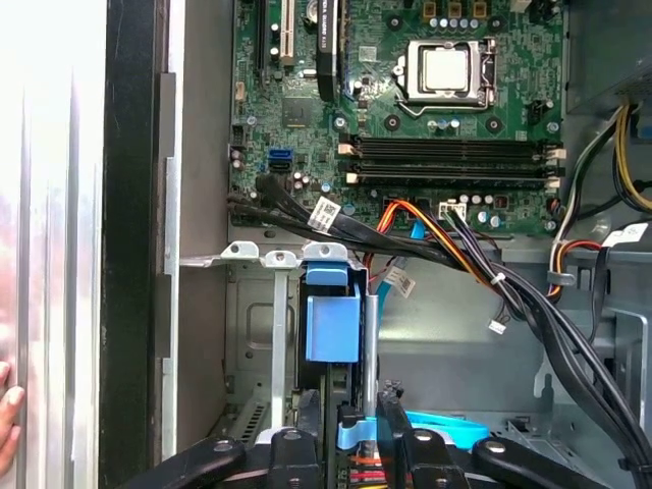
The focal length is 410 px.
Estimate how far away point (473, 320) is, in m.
0.32
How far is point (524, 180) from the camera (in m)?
0.27
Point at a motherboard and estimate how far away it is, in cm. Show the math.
Pixel: (370, 102)
Opposite edges: (232, 117), (561, 117)
Span in pixels = 561 − 232 = 329 px
Actual span ≈ 24.3 cm
Depth = focal length × actual span ÷ span in pixels = 410 × 24.3 ÷ 329 = 30.3 cm
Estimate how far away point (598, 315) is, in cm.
22.9
